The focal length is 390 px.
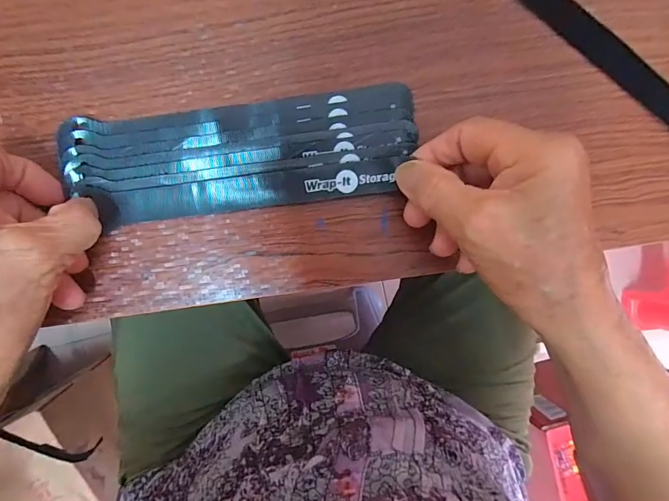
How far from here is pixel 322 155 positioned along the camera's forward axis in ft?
0.744

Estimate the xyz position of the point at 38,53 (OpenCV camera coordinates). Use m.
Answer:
(-0.172, -0.115, 0.215)

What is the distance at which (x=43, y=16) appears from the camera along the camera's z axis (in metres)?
0.217

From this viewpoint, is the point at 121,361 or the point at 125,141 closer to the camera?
the point at 125,141

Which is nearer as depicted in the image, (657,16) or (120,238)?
(120,238)

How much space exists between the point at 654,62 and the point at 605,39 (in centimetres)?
3.4

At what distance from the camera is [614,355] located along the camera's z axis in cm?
18.2

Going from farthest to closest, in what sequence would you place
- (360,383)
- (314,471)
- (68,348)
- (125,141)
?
(68,348), (360,383), (314,471), (125,141)

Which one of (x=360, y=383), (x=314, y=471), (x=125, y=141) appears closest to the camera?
(x=125, y=141)

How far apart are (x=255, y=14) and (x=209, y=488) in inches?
11.77

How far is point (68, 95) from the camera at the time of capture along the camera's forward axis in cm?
21.7

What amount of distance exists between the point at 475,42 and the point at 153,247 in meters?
0.226

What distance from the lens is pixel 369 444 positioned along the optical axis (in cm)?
25.0

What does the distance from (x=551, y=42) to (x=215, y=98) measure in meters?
0.203

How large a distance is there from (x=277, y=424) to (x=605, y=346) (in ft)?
0.668

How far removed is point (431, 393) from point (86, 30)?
1.199 feet

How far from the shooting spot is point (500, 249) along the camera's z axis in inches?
6.94

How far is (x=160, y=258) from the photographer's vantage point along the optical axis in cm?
22.9

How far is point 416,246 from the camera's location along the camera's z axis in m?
0.243

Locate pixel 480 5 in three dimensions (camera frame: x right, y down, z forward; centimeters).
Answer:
(8.5, -14.4, 23.7)

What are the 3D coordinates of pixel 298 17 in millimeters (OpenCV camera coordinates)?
(-22, -137, 229)

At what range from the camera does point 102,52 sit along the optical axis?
0.718ft

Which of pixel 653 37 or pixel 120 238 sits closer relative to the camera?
pixel 120 238
